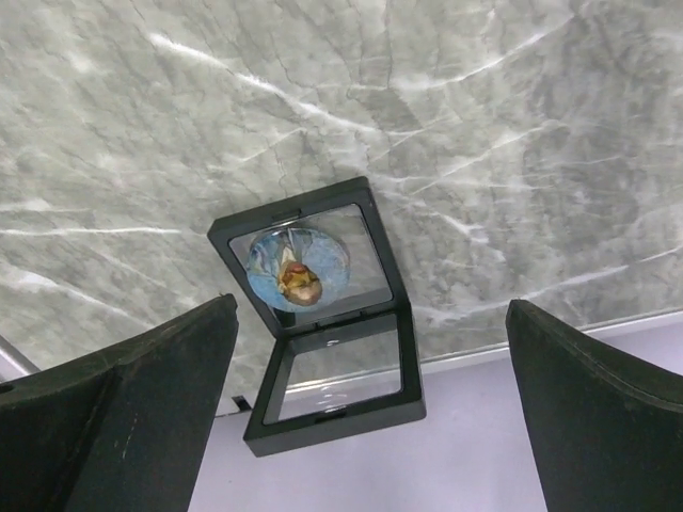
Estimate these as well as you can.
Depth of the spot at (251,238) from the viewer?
About 19.9 centimeters
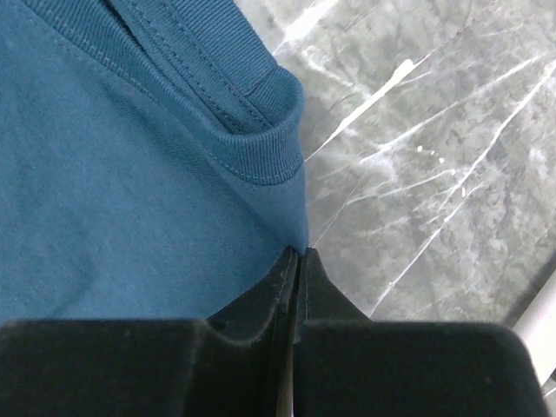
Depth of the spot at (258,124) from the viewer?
About 14.1 centimeters
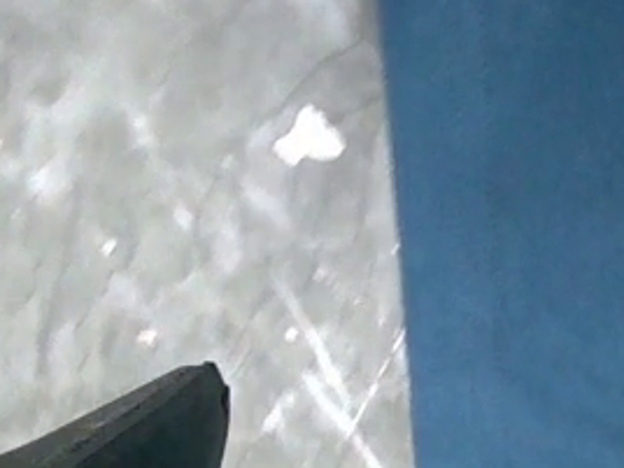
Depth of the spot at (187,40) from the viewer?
About 19.7 centimeters
